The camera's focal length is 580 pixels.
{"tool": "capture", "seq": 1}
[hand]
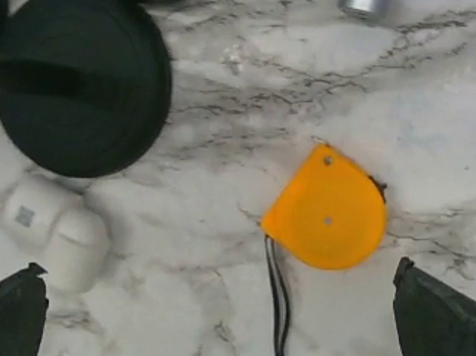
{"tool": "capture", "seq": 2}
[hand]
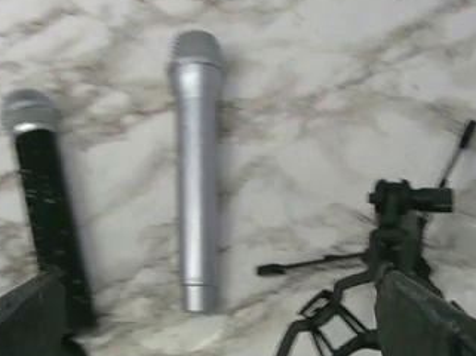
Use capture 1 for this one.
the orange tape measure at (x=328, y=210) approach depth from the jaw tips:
11 cm
